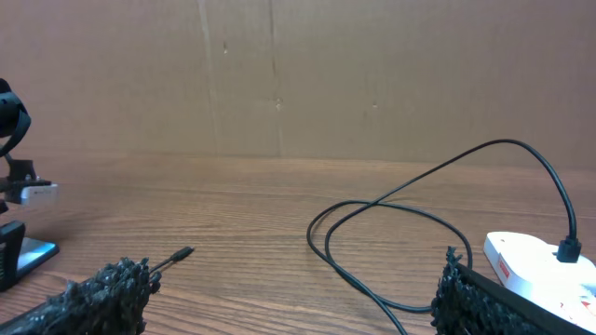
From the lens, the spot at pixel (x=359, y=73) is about 569 mm away.
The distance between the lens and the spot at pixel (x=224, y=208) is 484 mm.
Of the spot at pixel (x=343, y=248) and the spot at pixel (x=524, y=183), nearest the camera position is the spot at pixel (x=343, y=248).
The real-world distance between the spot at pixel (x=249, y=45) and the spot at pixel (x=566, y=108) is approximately 583 mm.
